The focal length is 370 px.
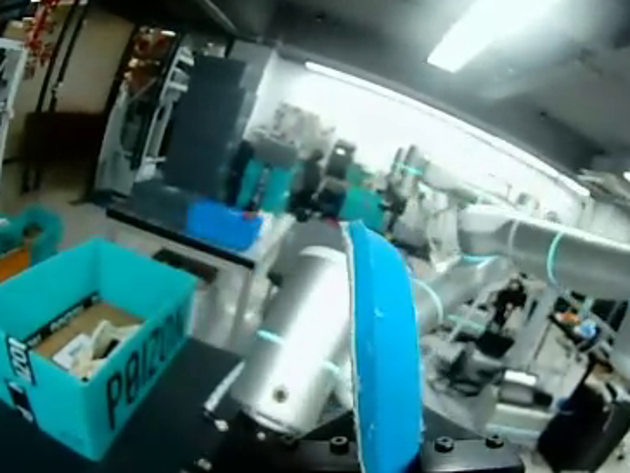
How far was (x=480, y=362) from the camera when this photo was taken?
83.07 inches

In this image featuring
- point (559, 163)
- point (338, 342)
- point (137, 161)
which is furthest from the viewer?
point (559, 163)

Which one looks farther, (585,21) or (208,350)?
(585,21)

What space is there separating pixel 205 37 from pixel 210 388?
4.54m

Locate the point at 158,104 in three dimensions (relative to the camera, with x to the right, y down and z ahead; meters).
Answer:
(-1.689, -1.382, 3.428)

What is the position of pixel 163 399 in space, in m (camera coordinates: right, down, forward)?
(-0.291, 0.282, 0.584)

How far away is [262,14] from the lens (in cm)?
406.7

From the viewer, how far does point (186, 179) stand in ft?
5.81

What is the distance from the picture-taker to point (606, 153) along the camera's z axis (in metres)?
3.82

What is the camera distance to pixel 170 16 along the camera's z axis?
3418mm

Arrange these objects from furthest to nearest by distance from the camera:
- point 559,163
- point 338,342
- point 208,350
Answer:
point 559,163, point 208,350, point 338,342

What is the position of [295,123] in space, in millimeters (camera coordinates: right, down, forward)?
(-294, -1444, 4577)

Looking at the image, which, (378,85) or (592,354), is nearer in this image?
(592,354)

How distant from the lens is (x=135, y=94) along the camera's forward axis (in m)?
3.45

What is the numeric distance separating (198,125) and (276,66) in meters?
3.40

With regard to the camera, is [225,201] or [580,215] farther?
[580,215]

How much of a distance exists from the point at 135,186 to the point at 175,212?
0.962 ft

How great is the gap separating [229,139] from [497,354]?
6.982 feet

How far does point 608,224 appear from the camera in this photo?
167.69 inches

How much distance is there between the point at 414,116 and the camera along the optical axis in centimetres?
453.1

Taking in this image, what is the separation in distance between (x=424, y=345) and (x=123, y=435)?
2.67 meters

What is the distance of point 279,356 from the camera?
34.3 cm

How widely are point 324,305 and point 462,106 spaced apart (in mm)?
4710
